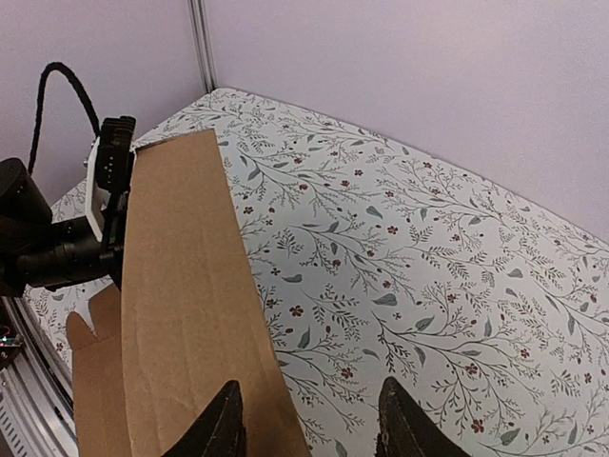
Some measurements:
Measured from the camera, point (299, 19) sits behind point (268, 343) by 473 millimetres.
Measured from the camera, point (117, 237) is 220 millimetres away.
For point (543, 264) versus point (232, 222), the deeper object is point (543, 264).
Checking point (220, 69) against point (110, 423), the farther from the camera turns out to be point (220, 69).
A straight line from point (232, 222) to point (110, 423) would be 335 millimetres long.
